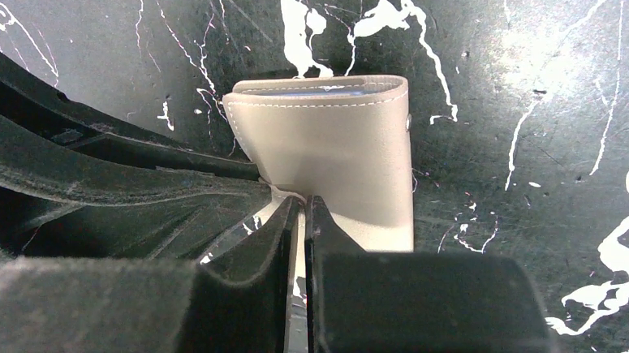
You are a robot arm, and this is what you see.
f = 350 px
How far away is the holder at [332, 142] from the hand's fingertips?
1.3 inches
